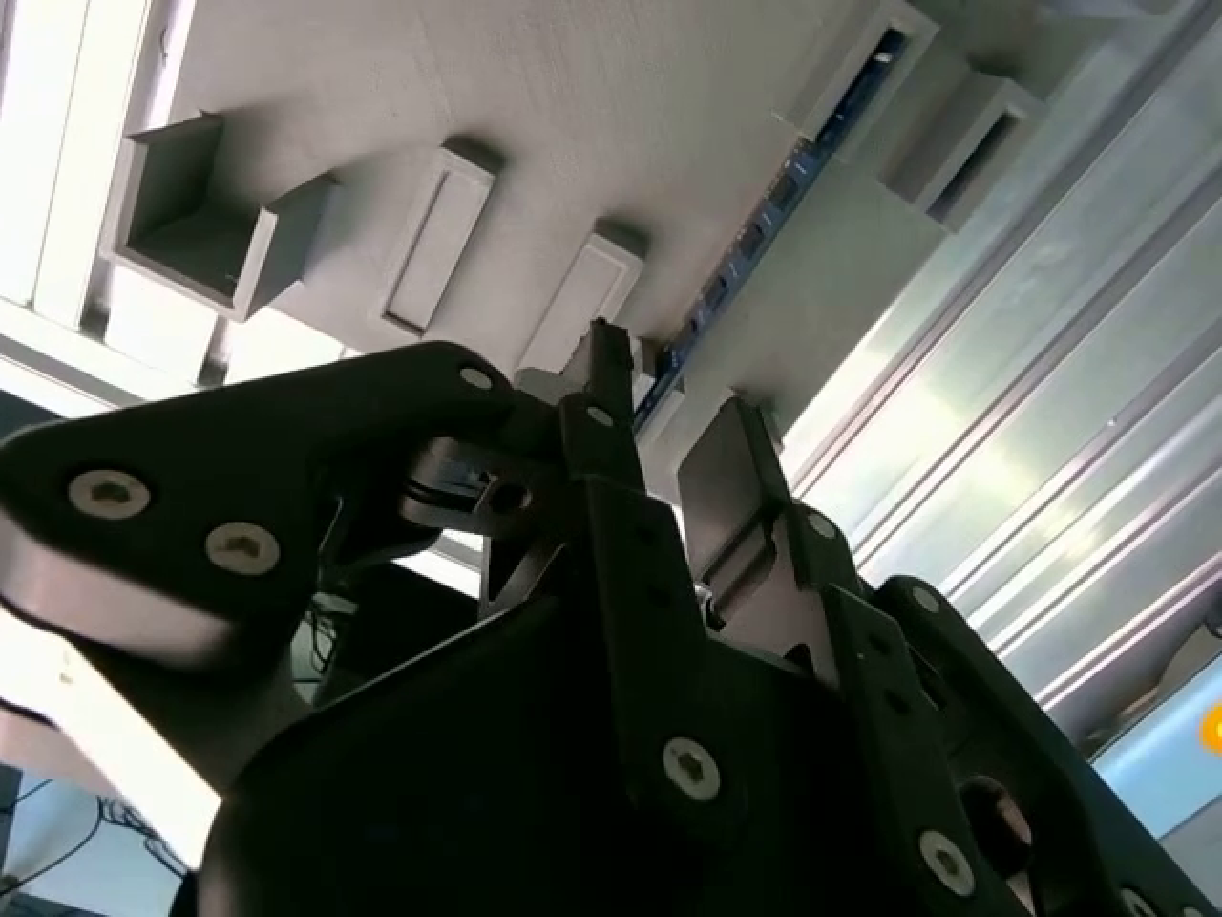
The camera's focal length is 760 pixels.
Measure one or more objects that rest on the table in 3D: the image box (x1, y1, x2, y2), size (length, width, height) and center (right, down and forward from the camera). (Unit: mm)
1. gray open box: [107, 115, 332, 321], [41, 36, 38], [-102, -65, 201] mm

